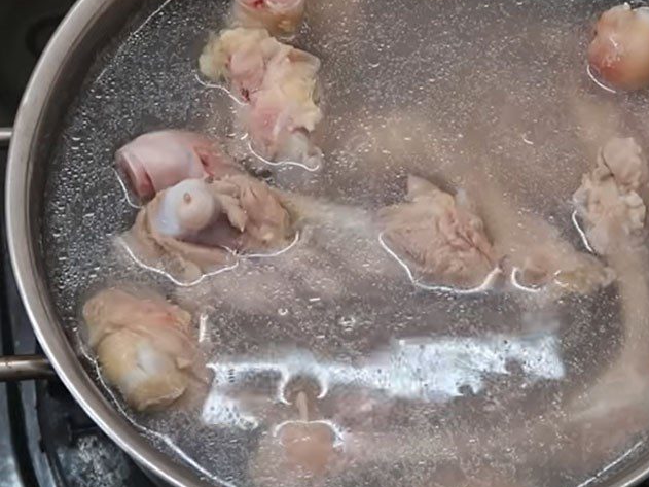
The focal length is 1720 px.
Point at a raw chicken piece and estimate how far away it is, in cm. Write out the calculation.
Location: (639, 313)
Opposite edges: (617, 137), (623, 443)
Apparent size = √((623 − 617)² + (443 − 137)²) = 306 px
Physical size ≈ 10.5 cm
Depth = focal length × physical size ÷ apparent size = 1720 × 10.5 ÷ 306 = 59.0 cm
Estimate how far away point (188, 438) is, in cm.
56.7
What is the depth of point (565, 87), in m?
0.626
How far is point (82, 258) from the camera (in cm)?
59.0
